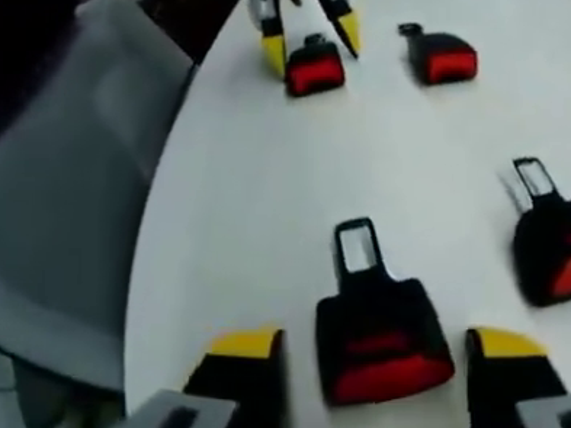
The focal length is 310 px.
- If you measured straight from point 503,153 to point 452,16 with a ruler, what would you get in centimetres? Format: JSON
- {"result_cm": 29}
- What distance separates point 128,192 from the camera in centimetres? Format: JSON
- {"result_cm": 27}
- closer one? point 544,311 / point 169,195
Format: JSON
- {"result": "point 544,311"}
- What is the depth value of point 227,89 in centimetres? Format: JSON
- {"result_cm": 33}
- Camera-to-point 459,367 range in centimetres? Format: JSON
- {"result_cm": 10}
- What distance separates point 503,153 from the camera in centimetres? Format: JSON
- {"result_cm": 16}
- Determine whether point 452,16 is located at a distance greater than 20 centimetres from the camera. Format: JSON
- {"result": true}
